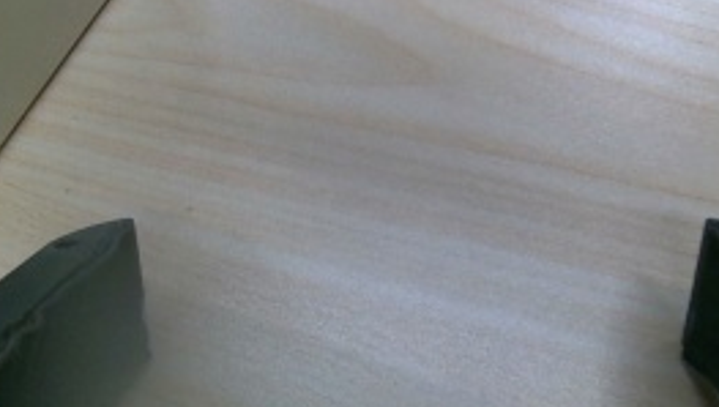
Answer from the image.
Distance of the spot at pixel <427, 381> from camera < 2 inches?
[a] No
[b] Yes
[a]

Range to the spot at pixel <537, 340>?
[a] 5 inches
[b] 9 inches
[a]

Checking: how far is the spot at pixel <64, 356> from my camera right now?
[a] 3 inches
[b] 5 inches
[a]

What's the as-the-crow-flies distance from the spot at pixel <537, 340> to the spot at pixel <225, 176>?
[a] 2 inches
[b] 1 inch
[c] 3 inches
[c]

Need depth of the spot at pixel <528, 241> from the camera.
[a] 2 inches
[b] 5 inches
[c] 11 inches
[b]

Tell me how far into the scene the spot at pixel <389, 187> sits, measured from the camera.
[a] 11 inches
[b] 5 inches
[b]

